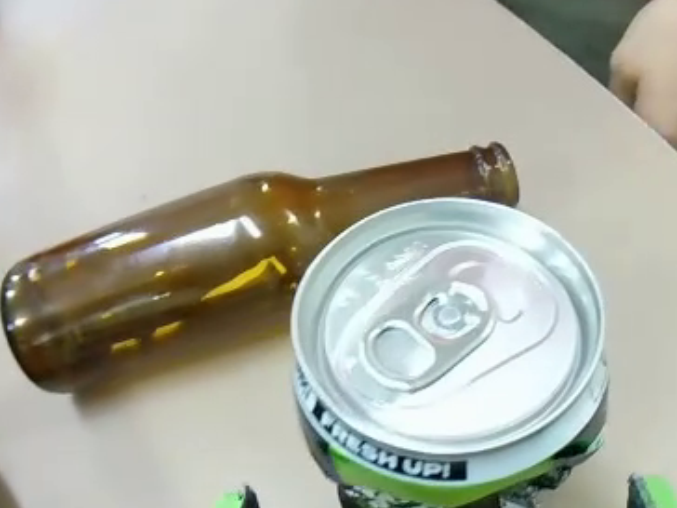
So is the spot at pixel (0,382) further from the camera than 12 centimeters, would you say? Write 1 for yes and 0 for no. 1
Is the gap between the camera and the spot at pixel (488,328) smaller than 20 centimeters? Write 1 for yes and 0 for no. 1
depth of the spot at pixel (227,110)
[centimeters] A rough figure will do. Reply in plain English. The depth of the spot at pixel (227,110) is 33 centimeters.
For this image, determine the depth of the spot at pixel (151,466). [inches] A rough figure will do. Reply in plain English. Looking through the camera, the spot at pixel (151,466) is about 9 inches away.
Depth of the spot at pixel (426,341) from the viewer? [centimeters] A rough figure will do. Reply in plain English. The distance between the lens and the spot at pixel (426,341) is 11 centimeters.
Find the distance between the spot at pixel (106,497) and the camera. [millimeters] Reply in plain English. From the viewpoint of this photo, the spot at pixel (106,497) is 236 millimeters away.
